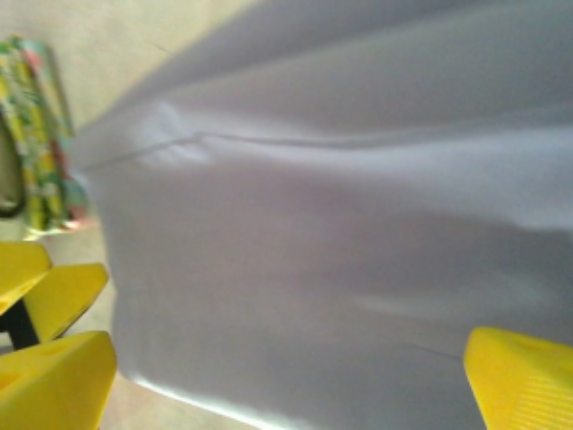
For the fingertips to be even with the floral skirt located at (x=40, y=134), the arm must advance 11 inches.
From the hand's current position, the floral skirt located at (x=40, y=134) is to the left.
